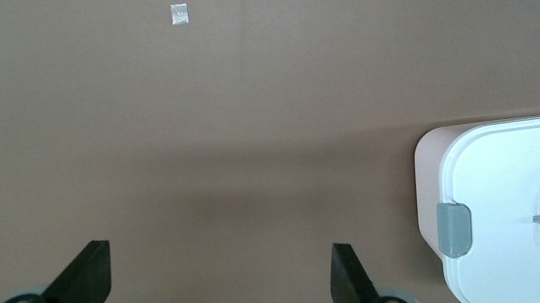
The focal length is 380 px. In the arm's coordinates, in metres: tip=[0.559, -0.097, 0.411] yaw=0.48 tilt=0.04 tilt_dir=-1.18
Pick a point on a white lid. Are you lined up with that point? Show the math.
White lid: at (497, 166)
Going straight down, the gripper lands at: (240, 115)
Offset right in the picture ≈ 0.303 m
Offset up in the picture ≈ -0.045 m
Picture right, in the arm's axes = (cos(yaw), sin(yaw)) = (cos(0.48), sin(0.48)) = (0.887, 0.462)
Picture up, in the arm's axes = (-sin(yaw), cos(yaw)) = (-0.462, 0.887)
Move = offset right · picture right + offset up · picture up = 0.303 · (0.887, 0.462) + (-0.045) · (-0.462, 0.887) = (0.290, 0.100) m
Goal = tip + move = (0.559, -0.097) + (0.290, 0.100) = (0.849, 0.003) m
Length of the move = √(0.290² + 0.100²) = 0.307 m
Lined up (within 0.02 m)? 0.307 ≥ 0.02, so no
